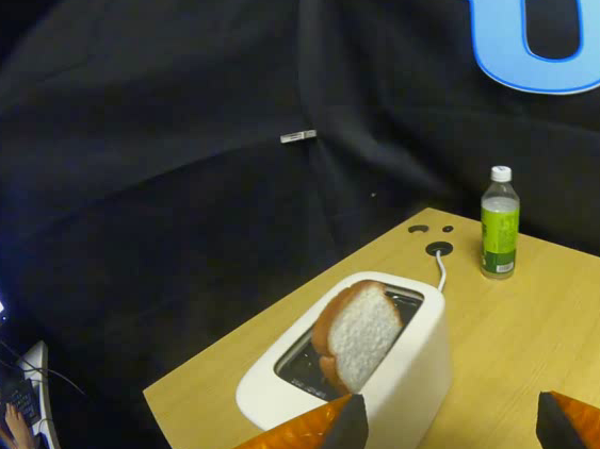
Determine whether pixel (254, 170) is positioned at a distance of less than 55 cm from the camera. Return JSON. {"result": false}
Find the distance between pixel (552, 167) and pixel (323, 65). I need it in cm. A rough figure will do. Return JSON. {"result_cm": 70}
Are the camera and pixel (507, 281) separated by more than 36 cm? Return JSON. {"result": true}
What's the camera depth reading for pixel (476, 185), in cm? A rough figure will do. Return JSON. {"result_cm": 73}
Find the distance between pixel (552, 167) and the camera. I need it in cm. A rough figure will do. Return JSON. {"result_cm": 55}
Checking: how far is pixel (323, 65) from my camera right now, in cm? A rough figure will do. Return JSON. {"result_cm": 93}
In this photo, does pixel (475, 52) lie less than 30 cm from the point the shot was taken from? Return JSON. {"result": false}
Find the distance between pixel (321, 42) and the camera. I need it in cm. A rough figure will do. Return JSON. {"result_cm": 90}
